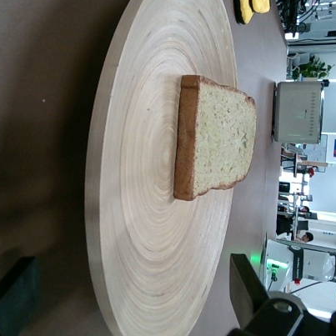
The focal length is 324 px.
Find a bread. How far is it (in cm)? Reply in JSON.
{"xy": [216, 140], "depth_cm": 32.9}
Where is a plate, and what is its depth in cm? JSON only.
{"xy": [137, 211], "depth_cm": 23.7}
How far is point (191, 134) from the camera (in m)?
0.299
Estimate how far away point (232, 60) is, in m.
0.368
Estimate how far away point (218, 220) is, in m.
0.381
